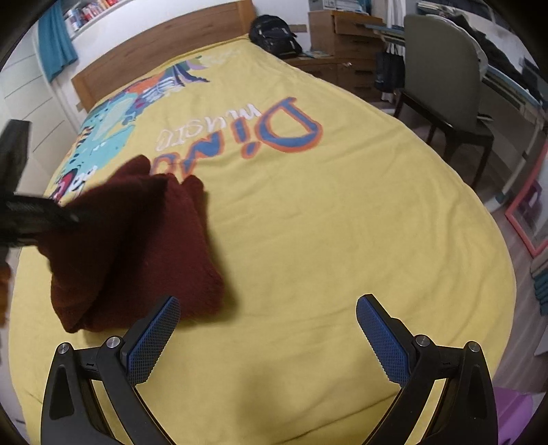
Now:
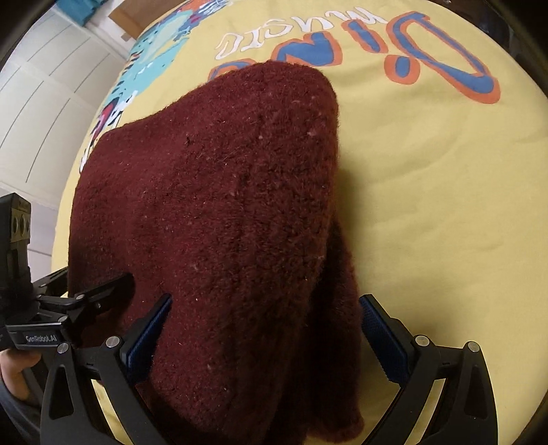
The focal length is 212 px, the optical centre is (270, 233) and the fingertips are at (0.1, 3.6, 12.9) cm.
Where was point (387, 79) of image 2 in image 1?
[241, 158]
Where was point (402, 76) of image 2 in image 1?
[249, 154]
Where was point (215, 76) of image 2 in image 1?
[156, 163]
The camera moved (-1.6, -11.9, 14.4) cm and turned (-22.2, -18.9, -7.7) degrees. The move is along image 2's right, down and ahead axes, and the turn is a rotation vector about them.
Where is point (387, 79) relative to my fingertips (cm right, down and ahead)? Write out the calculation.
Match in image 1: (241, 158)
Lens distortion: too large to triangulate
Depth ≈ 11.8 cm
Right of the camera ≈ 9.5 cm
Down from the camera ≈ -12.6 cm
Offset = (right, down, depth) - fingertips = (9.5, -12.6, 11.8) - (0.1, 3.6, 12.9) = (9.4, -16.2, -1.1) cm
Between the fingers? no
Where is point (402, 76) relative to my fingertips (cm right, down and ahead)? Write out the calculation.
Match in image 1: (249, 154)
Lens distortion: too large to triangulate
Depth ≈ 11.0 cm
Right of the camera ≈ 10.8 cm
Down from the camera ≈ -12.8 cm
Offset = (right, down, depth) - fingertips = (10.8, -12.8, 11.0) - (0.1, 3.6, 12.9) = (10.7, -16.4, -1.9) cm
Between the fingers? no
